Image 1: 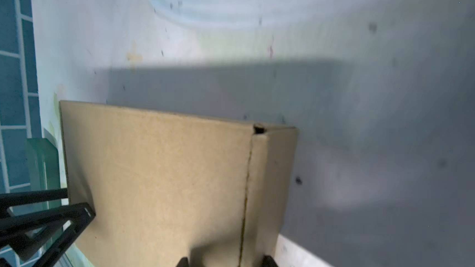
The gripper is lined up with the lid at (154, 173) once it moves 3.7 cm left and 3.5 cm up.
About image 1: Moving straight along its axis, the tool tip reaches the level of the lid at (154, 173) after 2.8 cm.
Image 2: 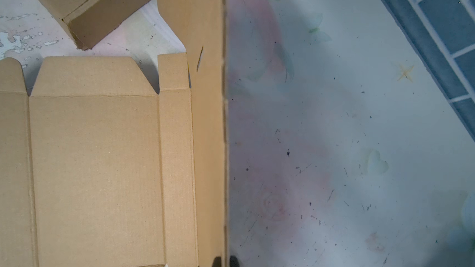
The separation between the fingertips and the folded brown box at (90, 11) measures 26.4 cm.
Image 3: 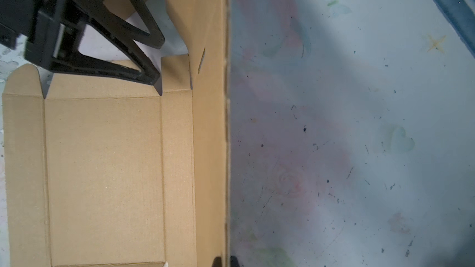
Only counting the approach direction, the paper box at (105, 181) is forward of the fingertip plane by 13.6 cm.
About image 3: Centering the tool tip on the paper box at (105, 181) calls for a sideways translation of 14.4 cm left.
